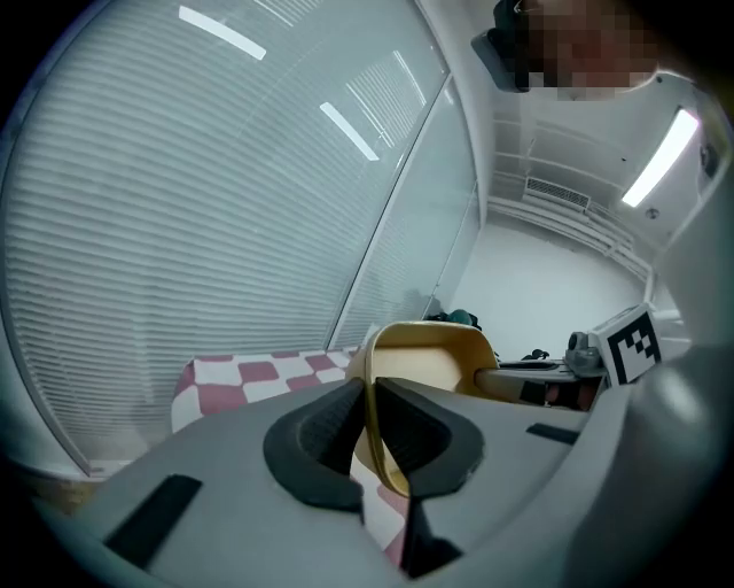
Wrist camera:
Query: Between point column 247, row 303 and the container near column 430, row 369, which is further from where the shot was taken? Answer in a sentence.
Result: That would be point column 247, row 303.
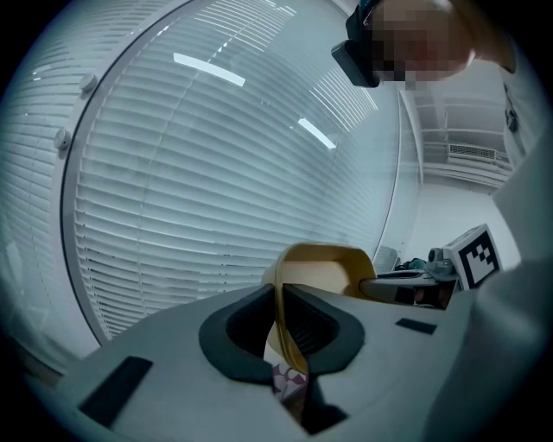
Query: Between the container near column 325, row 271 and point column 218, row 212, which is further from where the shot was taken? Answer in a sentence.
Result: That would be point column 218, row 212.
